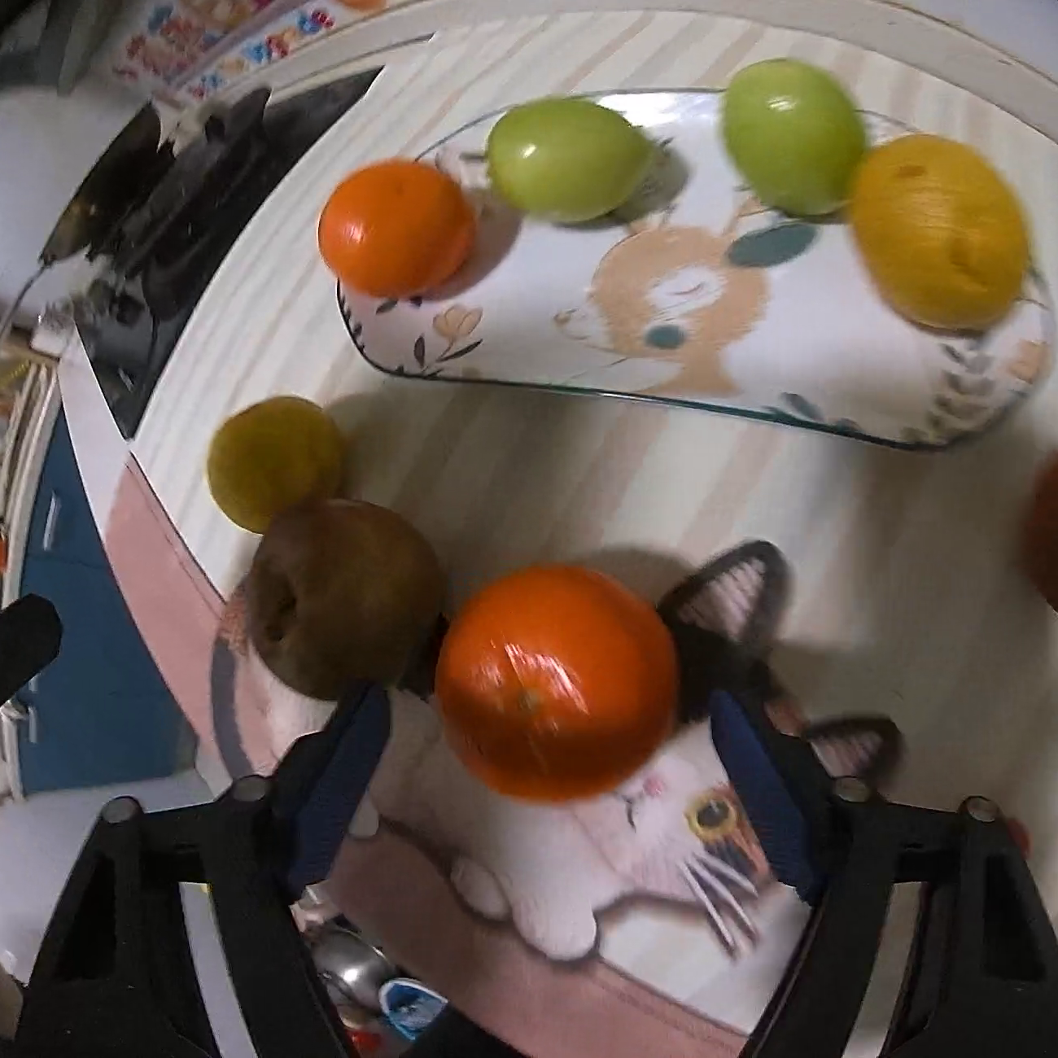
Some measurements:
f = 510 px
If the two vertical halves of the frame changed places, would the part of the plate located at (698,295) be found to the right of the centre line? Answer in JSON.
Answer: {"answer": "no"}
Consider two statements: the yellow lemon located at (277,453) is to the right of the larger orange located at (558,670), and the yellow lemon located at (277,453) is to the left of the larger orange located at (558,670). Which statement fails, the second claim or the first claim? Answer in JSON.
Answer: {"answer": "the first claim"}
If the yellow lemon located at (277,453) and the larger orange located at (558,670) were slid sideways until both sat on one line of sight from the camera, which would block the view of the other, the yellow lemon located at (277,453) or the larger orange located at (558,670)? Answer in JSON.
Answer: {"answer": "the larger orange"}
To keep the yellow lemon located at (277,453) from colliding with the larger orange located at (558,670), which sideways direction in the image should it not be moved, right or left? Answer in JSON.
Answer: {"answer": "right"}
